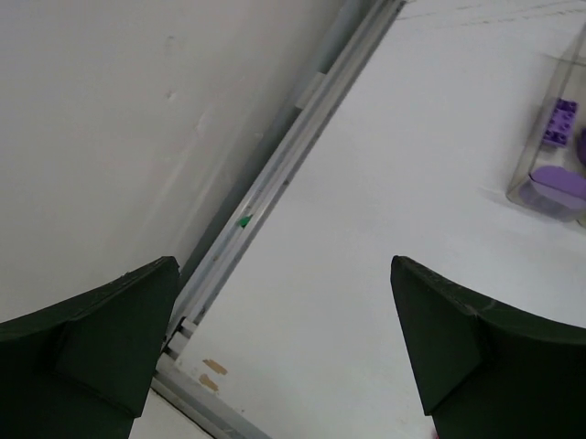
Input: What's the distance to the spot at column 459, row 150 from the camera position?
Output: 45.1 cm
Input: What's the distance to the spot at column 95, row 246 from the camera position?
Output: 33.8 cm
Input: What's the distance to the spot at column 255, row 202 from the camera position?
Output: 50.4 cm
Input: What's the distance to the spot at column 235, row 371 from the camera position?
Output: 40.5 cm
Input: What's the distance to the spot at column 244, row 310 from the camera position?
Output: 42.5 cm
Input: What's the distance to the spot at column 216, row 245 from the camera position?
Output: 48.8 cm
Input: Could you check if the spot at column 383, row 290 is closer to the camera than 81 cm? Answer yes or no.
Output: Yes
